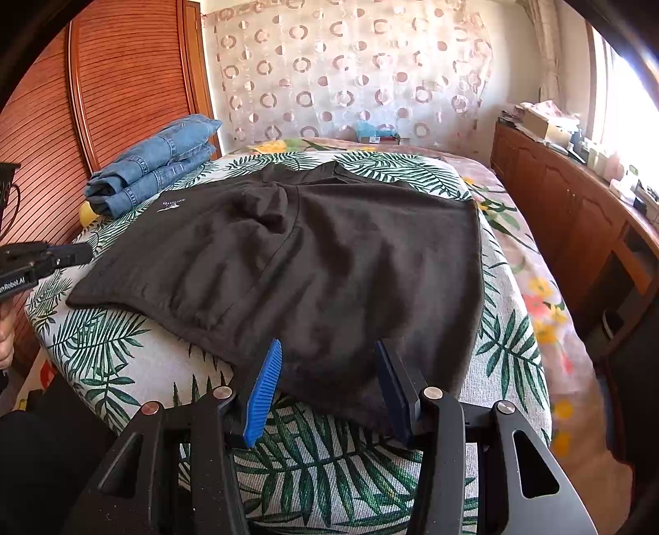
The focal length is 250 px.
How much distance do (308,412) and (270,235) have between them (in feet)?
0.538

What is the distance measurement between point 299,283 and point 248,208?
12.9 cm

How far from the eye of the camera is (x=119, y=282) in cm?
20.8

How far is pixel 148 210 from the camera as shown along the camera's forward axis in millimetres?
314

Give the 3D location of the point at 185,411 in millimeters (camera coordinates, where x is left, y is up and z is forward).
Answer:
(48, -43, 70)

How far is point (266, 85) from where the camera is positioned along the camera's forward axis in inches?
63.77

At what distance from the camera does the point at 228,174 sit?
39.1 centimetres

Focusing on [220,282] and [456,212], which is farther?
[456,212]

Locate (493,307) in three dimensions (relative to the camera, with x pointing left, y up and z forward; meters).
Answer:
(-0.128, -0.018, 0.168)

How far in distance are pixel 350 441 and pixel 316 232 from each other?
179 millimetres

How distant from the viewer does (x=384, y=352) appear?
0.340ft

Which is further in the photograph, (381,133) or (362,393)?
(381,133)

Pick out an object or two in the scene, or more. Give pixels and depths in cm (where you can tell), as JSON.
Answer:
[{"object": "floral bedspread", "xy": [535, 267], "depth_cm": 57.1}, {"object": "wooden slatted door", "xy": [82, 102]}]

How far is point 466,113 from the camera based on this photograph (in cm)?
147.3

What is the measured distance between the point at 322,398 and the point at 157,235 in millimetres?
276

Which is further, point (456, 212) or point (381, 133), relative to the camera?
point (381, 133)

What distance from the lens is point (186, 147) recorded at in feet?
1.276

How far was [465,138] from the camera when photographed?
161.3 cm
